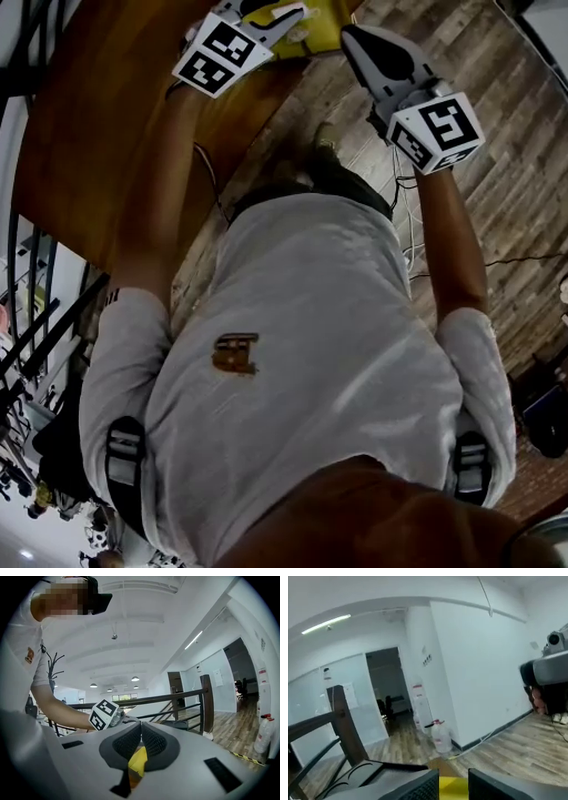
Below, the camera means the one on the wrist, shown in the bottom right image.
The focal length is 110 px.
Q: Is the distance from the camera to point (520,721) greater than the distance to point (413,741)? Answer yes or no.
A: no
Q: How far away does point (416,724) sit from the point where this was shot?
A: roughly 3.46 m
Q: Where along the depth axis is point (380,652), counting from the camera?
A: roughly 4.01 m
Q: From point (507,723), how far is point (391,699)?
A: roughly 3.92 m
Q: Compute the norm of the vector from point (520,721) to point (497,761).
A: roughly 1.37 m
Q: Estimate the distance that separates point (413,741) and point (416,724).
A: roughly 0.88 m
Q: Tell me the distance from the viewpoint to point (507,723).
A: roughly 1.95 m
